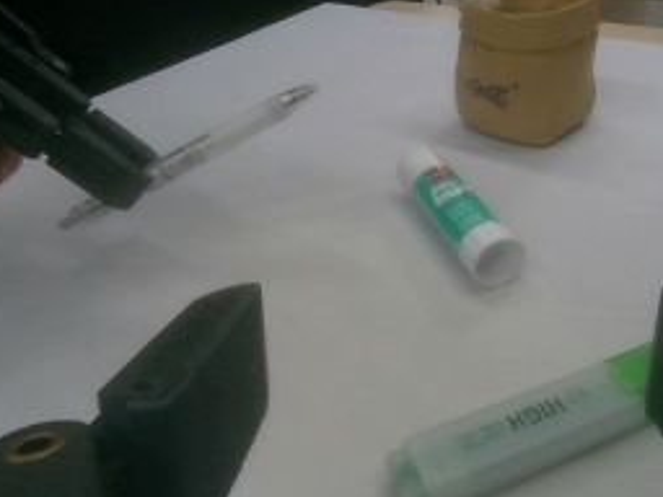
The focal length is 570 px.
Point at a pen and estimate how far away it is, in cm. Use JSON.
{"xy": [211, 143], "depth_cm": 27.0}
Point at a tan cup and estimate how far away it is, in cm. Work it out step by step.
Location: (527, 91)
Edge pixels: (460, 54), (592, 63)
Size in the image = sqrt((592 - 460)^2 + (63 - 54)^2) = 132 px
Actual size: about 7.5 cm
Distance = focal length * actual size / size in the image = 570 * 7.5 / 132 = 32.4 cm
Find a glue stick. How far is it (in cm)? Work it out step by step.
Location: (488, 247)
Edge pixels: (441, 232), (477, 199)
Size in the image = sqrt((477 - 441)^2 + (232 - 199)^2) = 49 px
Actual size: about 2.2 cm
Distance = focal length * actual size / size in the image = 570 * 2.2 / 49 = 25.6 cm
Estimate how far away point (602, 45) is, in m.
0.452
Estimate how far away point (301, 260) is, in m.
0.282
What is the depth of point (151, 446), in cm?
6.5
